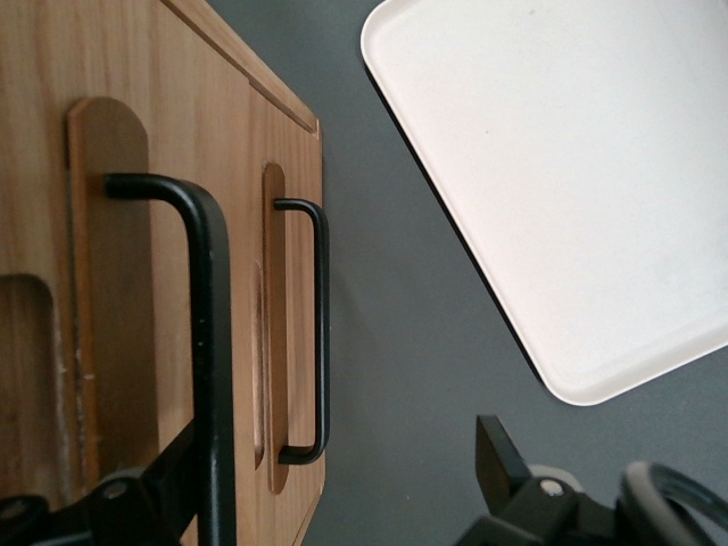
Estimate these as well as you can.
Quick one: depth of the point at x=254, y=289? ~23.9 cm.
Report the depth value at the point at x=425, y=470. ~40.5 cm.
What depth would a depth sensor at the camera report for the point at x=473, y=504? ~40.2 cm.
